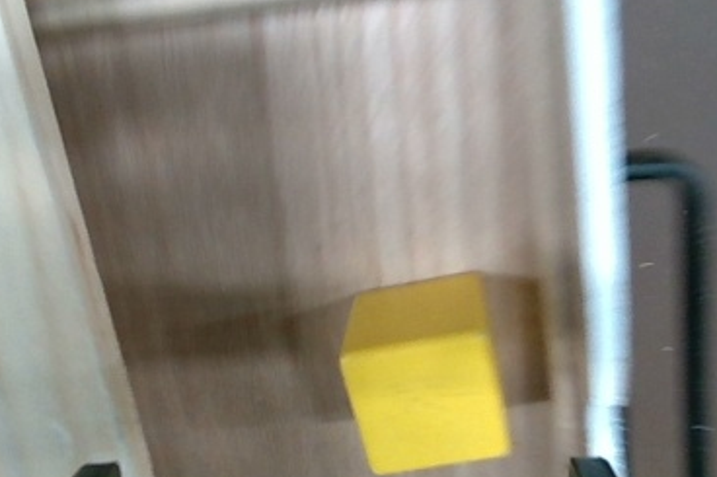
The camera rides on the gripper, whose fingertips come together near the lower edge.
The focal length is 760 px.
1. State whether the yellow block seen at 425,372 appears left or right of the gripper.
right
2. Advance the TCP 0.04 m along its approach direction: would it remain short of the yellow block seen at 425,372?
yep
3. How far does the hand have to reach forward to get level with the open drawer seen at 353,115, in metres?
0.112
